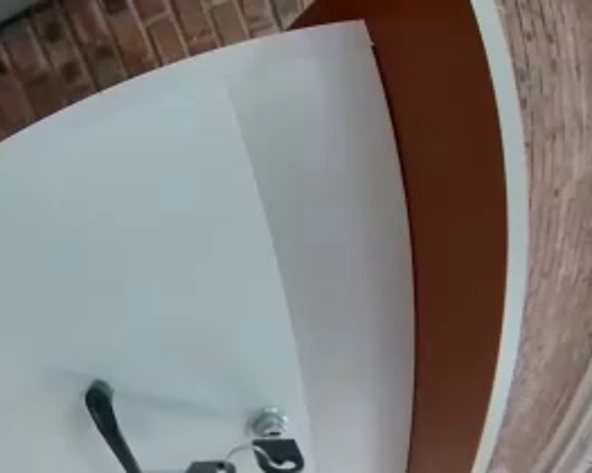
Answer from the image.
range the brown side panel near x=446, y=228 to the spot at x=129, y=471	18.0 centimeters
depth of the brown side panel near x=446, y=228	16.7 centimeters
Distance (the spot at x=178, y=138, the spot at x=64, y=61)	61.7 centimeters
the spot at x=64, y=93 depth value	53.9 centimeters
